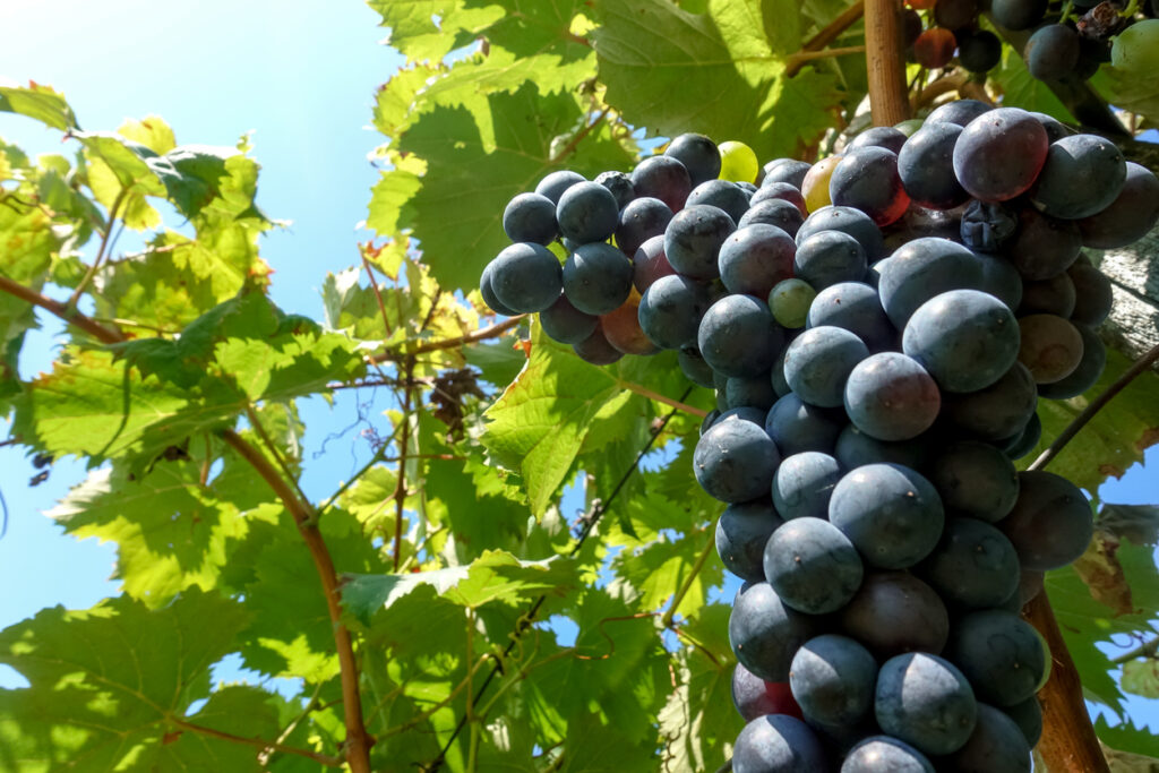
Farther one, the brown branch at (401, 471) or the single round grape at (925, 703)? The brown branch
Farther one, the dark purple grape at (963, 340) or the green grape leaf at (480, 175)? The green grape leaf
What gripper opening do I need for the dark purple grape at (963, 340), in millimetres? 18 mm
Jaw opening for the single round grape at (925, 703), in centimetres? 1.9 cm
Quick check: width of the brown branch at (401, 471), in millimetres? 3 mm
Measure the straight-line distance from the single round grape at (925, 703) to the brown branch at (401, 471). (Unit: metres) 0.322 m
